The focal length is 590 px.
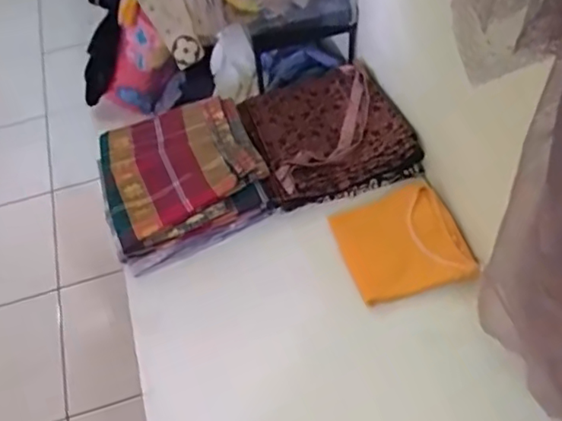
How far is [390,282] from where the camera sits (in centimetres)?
84.2

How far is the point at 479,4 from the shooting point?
0.47 m

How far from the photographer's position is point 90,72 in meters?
2.29

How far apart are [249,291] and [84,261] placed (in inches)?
44.08

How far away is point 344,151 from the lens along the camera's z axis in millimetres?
951

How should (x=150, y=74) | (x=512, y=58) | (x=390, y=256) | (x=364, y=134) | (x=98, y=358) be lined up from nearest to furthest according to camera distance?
1. (x=512, y=58)
2. (x=390, y=256)
3. (x=364, y=134)
4. (x=98, y=358)
5. (x=150, y=74)

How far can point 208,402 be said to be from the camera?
0.88 meters

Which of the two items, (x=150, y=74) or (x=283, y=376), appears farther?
(x=150, y=74)

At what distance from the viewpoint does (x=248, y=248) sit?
906mm

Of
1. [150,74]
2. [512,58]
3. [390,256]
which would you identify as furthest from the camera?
[150,74]

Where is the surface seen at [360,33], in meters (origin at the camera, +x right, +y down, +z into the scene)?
(0.139, -0.309, 1.029)

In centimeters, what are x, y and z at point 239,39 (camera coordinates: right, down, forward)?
(-8.7, -35.4, 122.6)

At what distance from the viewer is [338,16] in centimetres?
102.4

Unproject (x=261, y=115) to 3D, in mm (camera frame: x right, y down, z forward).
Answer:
(-34, -164, 1016)

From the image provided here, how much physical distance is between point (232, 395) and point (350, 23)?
2.076 feet

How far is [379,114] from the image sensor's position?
3.203 feet

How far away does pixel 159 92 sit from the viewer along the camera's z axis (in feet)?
7.11

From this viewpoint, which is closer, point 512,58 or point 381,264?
point 512,58

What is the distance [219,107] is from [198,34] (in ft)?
2.84

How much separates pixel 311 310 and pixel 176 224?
0.24 meters

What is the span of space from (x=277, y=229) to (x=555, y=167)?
18.84 inches

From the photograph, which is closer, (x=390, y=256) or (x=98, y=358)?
(x=390, y=256)

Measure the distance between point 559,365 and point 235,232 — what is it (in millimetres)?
485
